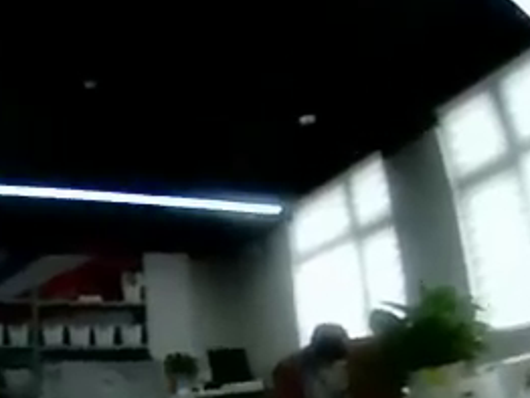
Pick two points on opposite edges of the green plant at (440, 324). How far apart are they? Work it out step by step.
Actual span ≈ 29.1 cm
Edges: (381, 337), (479, 317)
Span in the image = √((479 − 381)² + (337 − 317)²) = 100 px
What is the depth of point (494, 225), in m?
2.73
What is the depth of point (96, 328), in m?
4.78
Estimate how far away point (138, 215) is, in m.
5.03
